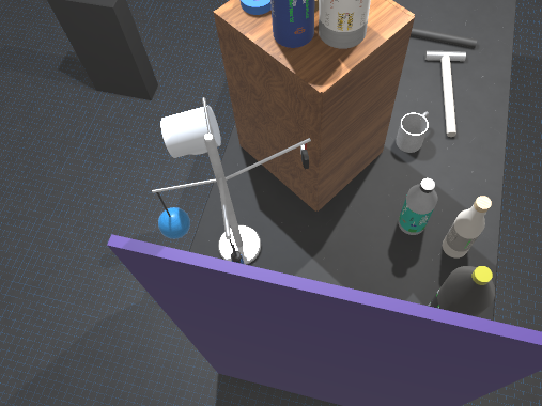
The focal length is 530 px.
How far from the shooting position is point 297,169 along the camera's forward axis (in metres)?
1.225

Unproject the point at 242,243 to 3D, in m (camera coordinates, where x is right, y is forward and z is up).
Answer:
(-0.069, 1.266, -0.096)

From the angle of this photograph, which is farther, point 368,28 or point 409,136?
point 409,136

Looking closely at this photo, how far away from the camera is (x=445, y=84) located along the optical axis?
145.2 centimetres

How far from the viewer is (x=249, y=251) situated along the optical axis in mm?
1269

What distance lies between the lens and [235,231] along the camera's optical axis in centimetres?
119.3

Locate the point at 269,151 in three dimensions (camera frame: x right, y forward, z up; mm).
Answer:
(-2, 1283, 126)

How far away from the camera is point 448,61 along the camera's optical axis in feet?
4.876

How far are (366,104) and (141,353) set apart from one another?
55.73 inches

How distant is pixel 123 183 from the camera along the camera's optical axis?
2.396 metres

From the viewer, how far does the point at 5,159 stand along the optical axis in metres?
2.492

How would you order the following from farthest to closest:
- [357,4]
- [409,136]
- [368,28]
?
[409,136] → [368,28] → [357,4]

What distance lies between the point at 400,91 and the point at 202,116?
0.715 meters

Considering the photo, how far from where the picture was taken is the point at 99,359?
6.699 feet

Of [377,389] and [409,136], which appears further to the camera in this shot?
[377,389]

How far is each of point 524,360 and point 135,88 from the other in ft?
7.043

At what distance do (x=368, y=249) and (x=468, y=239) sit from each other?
234mm
